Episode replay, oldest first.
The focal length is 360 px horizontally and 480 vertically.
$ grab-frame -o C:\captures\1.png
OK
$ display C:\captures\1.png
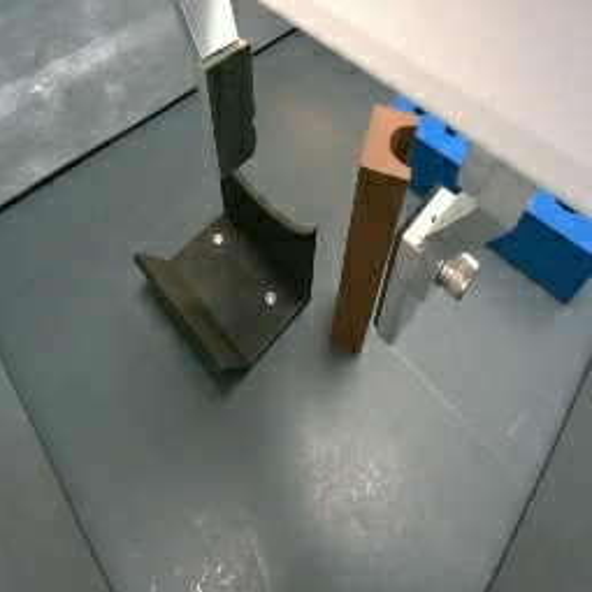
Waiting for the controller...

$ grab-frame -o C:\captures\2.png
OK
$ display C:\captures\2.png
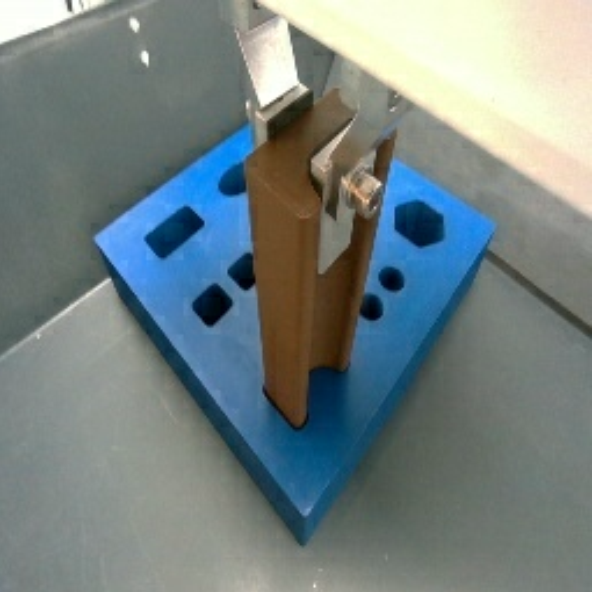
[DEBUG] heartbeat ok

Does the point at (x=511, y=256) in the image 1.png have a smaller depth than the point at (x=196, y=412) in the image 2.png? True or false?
False.

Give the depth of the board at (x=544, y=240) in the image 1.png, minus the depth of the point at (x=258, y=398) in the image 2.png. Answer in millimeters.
123 millimetres.

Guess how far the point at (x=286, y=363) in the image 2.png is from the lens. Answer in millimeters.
170 millimetres.

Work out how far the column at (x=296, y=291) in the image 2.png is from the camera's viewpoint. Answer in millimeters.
132 millimetres.

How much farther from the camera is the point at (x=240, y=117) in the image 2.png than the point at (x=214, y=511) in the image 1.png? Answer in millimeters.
125 millimetres.

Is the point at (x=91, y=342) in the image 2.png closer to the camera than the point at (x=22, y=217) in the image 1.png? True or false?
True.

